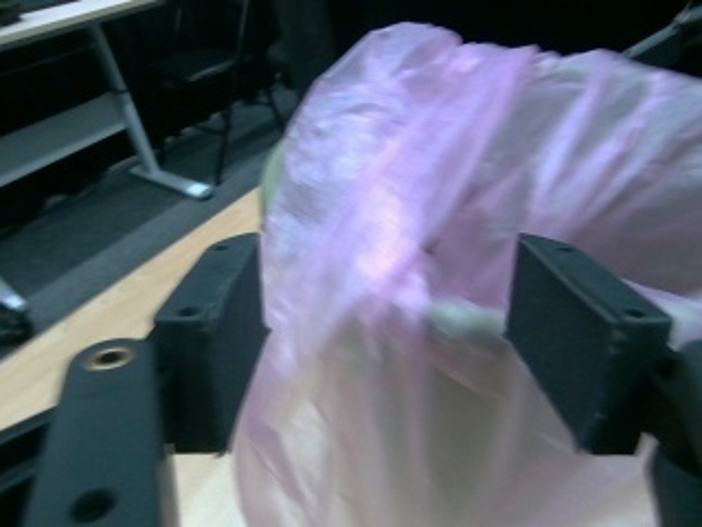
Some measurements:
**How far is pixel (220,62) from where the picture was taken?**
about 6.3 feet

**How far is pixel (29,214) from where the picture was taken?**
about 6.3 feet

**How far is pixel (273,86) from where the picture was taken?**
about 7.1 feet

